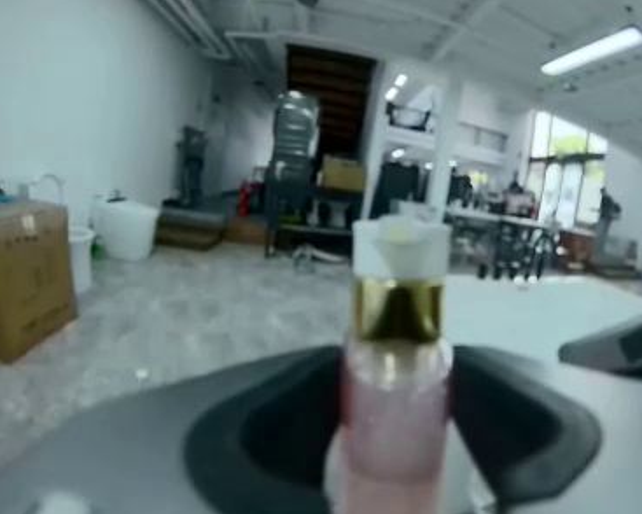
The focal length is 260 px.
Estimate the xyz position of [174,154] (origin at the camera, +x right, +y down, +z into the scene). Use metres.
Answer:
(-1.988, -1.263, 3.272)

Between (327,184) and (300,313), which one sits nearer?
(300,313)

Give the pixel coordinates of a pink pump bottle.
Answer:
[396,408]

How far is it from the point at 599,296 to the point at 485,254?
220.1cm

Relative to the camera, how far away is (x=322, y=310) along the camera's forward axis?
6.214 ft

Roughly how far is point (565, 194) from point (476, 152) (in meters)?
2.88

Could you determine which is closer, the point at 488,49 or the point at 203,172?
the point at 488,49

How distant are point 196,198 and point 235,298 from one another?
8.038ft

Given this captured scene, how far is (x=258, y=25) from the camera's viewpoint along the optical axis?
252.9 centimetres

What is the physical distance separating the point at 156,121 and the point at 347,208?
101.17 inches

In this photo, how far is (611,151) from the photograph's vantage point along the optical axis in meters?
3.38

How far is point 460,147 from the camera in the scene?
5.11 m

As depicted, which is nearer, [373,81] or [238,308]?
[238,308]

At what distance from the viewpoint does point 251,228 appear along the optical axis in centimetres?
315.0

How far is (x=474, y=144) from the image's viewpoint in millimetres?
5075

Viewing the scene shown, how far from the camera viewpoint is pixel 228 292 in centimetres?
198.9

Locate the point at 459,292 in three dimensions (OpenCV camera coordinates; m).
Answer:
(0.605, 0.177, 1.070)

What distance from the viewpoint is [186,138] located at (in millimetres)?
3244
